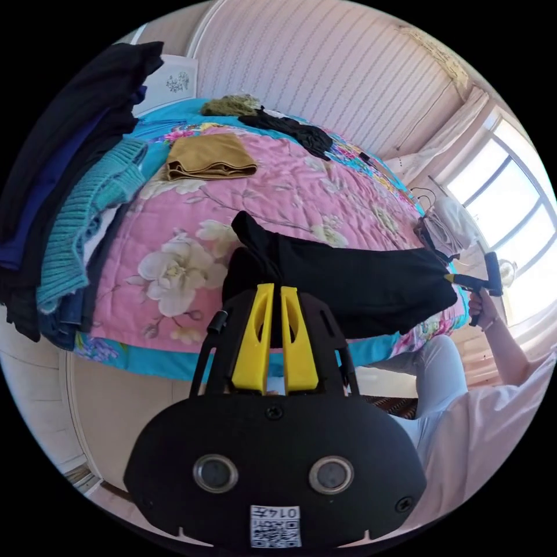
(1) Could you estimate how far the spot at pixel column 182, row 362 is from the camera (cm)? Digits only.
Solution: 22.5
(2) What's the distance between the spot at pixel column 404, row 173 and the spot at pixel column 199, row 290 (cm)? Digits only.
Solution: 265.7
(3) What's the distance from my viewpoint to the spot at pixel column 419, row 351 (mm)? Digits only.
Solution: 536
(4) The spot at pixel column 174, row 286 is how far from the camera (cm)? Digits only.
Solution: 21.9
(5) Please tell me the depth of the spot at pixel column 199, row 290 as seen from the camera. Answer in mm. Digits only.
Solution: 232
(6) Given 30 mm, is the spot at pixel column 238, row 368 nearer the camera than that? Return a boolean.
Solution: false
